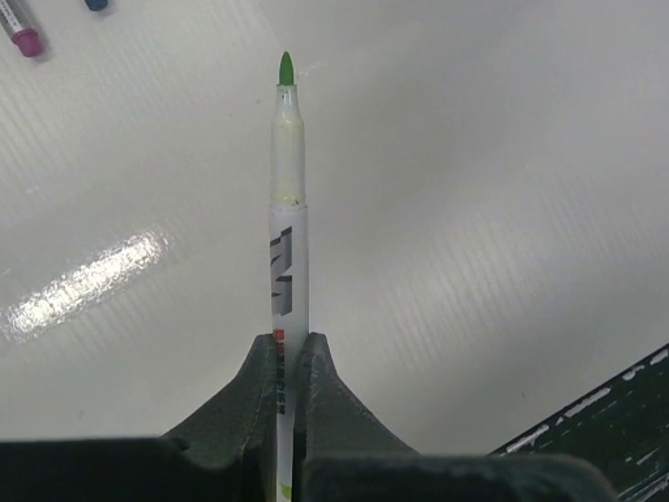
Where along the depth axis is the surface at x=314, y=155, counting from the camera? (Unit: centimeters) Looking through the camera, the surface at x=314, y=155 is about 23.7 cm away.
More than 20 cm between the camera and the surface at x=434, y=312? yes
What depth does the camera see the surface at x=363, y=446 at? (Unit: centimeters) Seen from the camera, the surface at x=363, y=446 lies at a depth of 7.5 cm.
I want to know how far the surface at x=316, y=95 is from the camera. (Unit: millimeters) The surface at x=316, y=95 appears at a camera distance of 235 mm.
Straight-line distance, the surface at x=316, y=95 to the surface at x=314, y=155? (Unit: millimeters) The distance from the surface at x=316, y=95 to the surface at x=314, y=155 is 27 mm.
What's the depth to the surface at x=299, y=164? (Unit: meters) From the viewpoint of this photo, the surface at x=299, y=164 is 0.124 m away.
